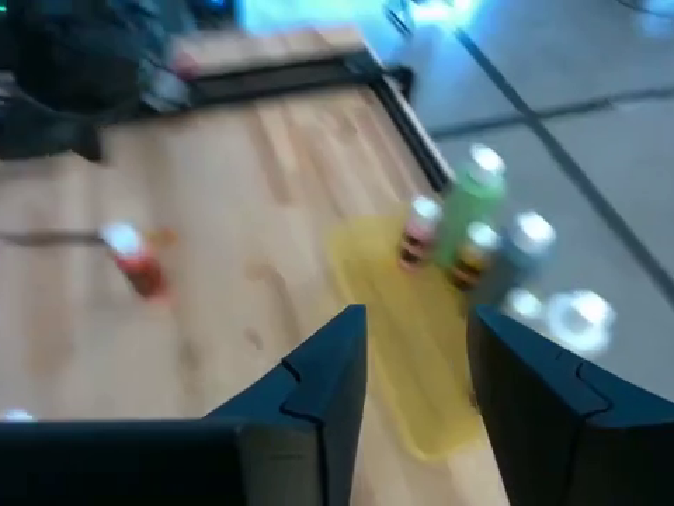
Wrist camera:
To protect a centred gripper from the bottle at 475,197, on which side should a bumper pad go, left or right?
right
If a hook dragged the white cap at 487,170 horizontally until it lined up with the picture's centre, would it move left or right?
left
